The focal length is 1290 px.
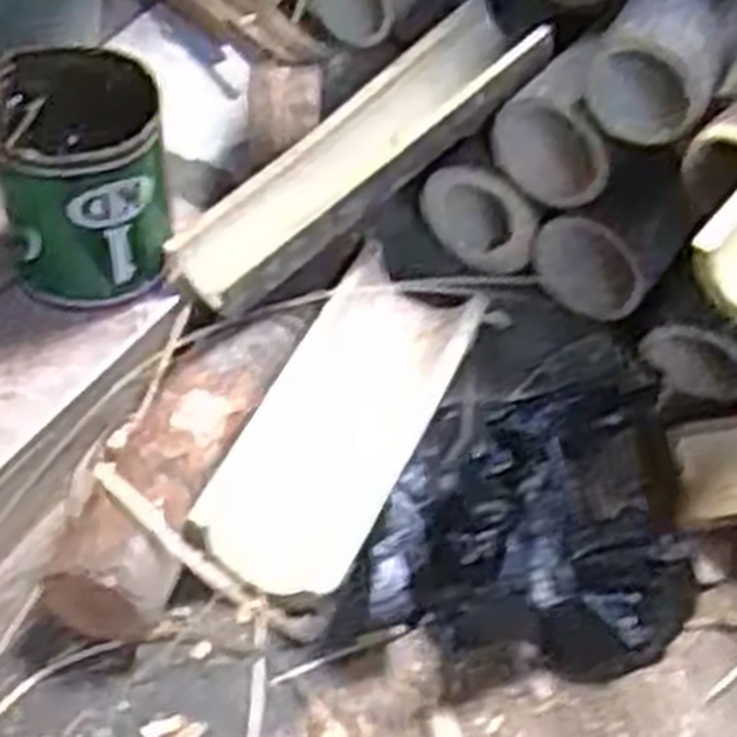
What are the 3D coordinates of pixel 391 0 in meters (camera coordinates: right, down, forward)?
(0.012, -0.216, 0.773)

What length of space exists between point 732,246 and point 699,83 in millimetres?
118

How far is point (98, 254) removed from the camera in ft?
2.404

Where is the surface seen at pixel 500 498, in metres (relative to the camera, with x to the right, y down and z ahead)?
(0.065, 0.065, 0.644)

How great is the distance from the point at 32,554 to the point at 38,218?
0.187m

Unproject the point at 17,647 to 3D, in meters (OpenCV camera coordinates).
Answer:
(-0.181, 0.143, 0.646)

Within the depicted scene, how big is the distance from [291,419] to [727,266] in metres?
0.257

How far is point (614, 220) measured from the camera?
0.745 m

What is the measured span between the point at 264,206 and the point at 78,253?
0.361 ft

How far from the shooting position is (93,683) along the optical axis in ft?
2.096

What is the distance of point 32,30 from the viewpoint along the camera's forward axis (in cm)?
75.9

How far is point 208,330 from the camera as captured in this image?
72.6 centimetres

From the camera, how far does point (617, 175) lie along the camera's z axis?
2.391 feet

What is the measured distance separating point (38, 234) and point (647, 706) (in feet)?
1.346

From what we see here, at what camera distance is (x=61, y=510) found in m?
0.709

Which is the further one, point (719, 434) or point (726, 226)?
point (719, 434)

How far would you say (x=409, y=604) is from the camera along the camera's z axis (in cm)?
64.4

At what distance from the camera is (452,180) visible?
790 mm

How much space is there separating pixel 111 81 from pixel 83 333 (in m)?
0.141
